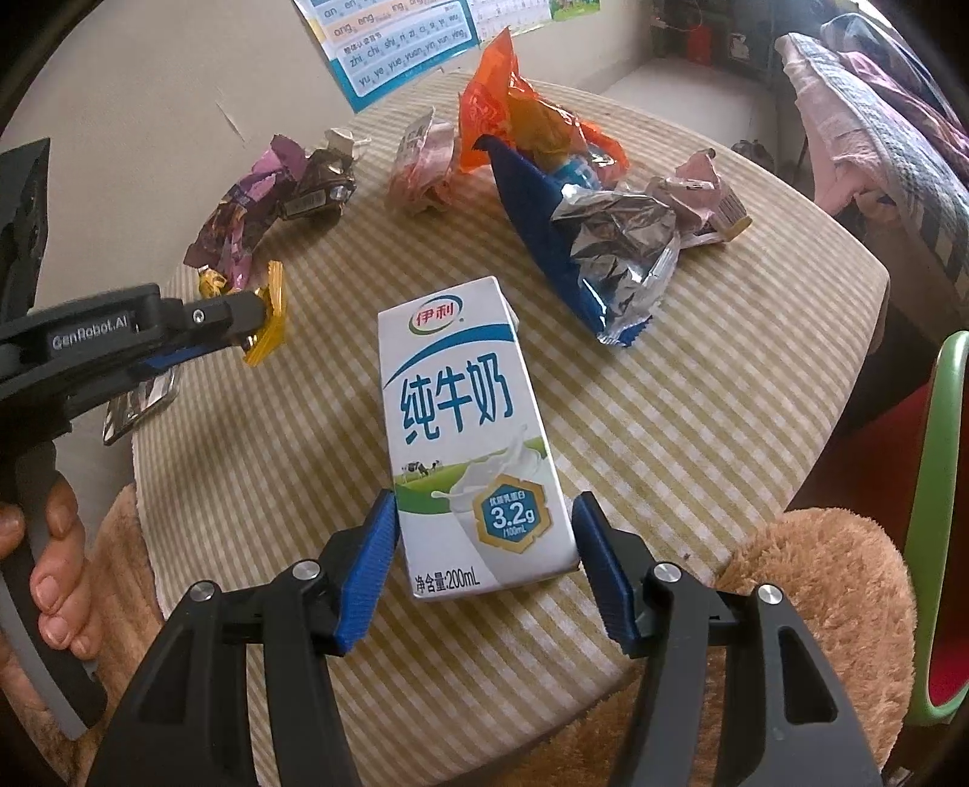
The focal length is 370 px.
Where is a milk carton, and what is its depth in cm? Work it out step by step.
Location: (469, 435)
Edge pixels: (388, 456), (542, 422)
Span in the image = √((542 − 388)² + (456 − 422)²) = 158 px
Physical span ≈ 5.2 cm
Distance from the camera = focal length × physical span / span in the image = 370 × 5.2 / 158 = 12.2 cm
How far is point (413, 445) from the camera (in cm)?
12.1
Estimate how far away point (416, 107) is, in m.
0.30
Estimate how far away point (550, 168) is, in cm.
15.4
